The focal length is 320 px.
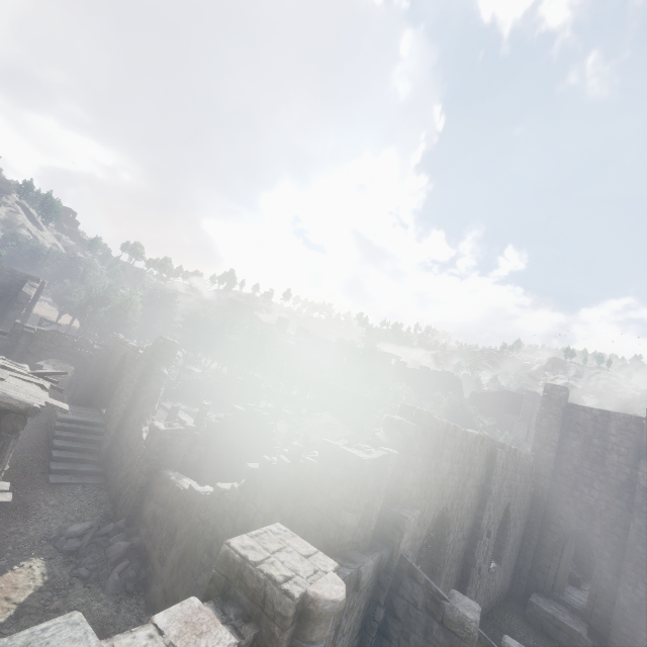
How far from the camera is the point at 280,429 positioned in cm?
3738

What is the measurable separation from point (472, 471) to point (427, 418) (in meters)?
5.15

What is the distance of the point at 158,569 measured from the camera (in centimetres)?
1080

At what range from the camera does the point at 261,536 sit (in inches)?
197

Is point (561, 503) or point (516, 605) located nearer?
point (516, 605)

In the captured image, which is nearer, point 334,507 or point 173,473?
point 334,507

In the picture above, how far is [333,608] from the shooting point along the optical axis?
411cm

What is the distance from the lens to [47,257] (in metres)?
62.0

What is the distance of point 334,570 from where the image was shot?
480 centimetres

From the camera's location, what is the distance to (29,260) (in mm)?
62750

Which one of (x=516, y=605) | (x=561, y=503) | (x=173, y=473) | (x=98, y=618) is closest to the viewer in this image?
(x=98, y=618)

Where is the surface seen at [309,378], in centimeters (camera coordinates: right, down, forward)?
(-239, 963, 5656)

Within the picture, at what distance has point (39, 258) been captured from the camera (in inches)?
2510

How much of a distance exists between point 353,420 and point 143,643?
97.1 feet

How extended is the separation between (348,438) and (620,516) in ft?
56.9

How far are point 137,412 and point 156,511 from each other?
243 inches

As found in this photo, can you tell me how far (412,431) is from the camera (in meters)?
8.91

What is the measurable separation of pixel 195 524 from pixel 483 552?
1183cm

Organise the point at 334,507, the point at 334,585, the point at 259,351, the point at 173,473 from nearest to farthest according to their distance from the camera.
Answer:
the point at 334,585, the point at 334,507, the point at 173,473, the point at 259,351

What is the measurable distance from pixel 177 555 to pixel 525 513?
63.1 feet

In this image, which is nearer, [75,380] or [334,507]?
[334,507]

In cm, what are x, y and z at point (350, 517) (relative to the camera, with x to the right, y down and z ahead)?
(57, 409, 683)

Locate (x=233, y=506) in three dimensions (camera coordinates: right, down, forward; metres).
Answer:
(-2.73, 5.54, 9.77)
